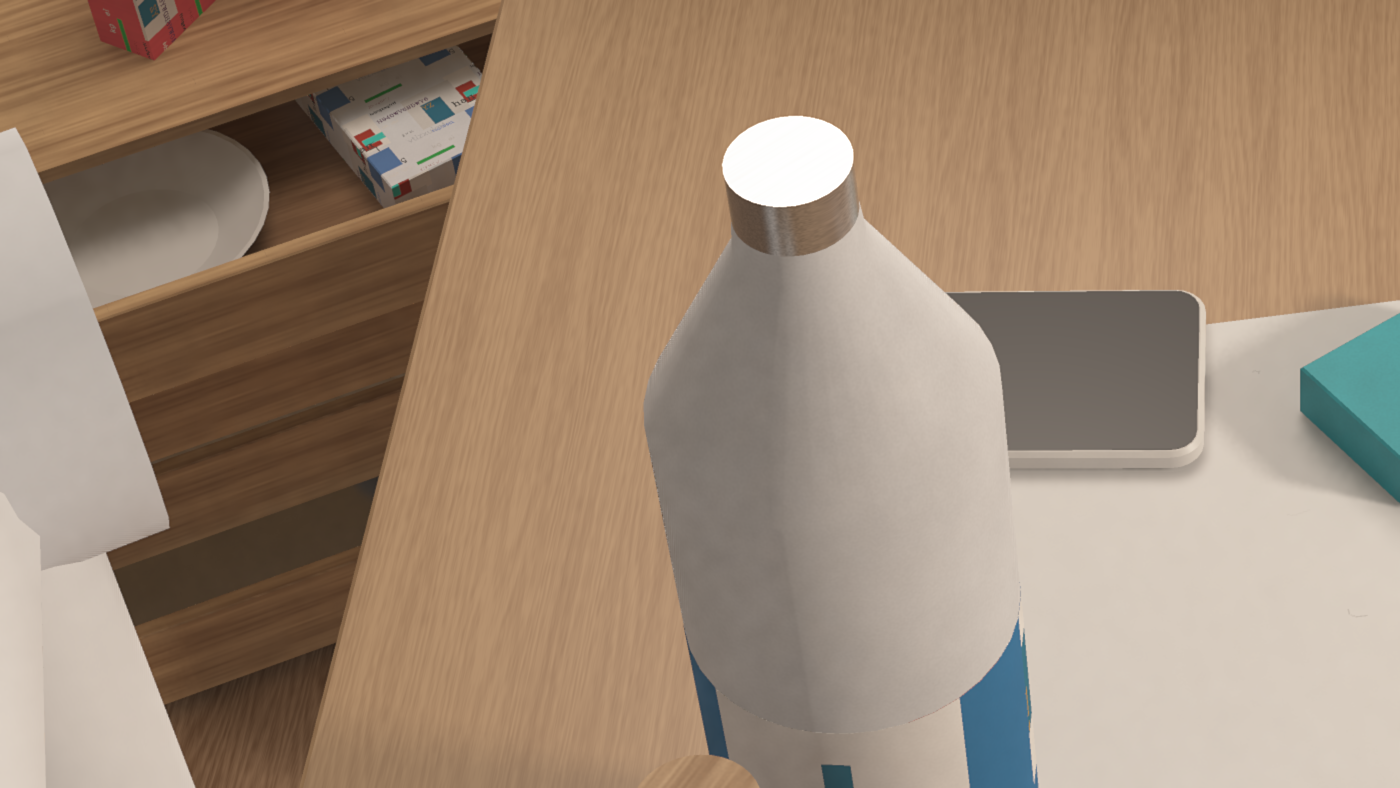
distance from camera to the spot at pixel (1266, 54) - 1279 millimetres
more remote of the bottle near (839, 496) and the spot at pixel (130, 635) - the bottle near (839, 496)
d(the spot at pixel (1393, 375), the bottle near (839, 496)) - 355 millimetres
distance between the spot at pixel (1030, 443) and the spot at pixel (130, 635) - 491 millimetres
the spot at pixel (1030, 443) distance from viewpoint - 1153 millimetres
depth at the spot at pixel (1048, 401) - 1164 millimetres
